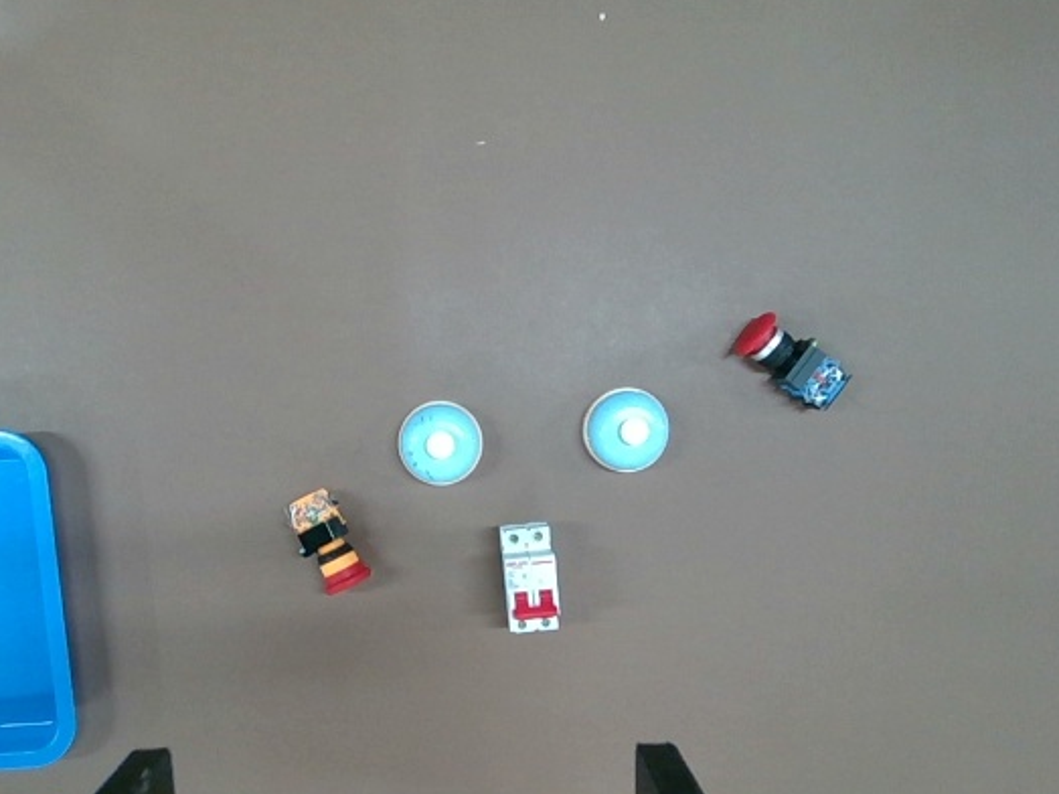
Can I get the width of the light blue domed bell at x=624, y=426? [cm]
6.2 cm.

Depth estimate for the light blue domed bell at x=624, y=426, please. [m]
0.567 m.

